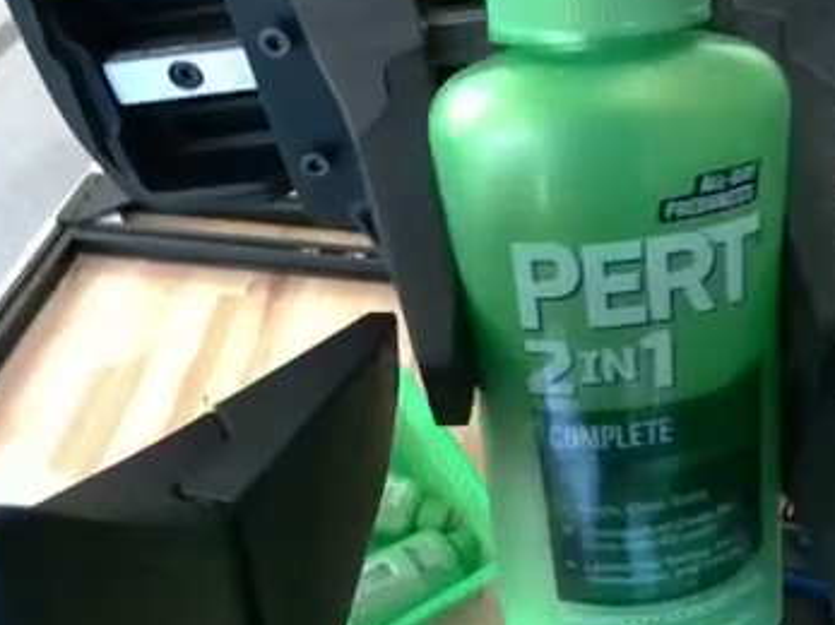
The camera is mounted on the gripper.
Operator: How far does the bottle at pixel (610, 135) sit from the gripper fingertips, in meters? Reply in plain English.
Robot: The bottle at pixel (610, 135) lies roughly 0.05 meters from the fingertips.
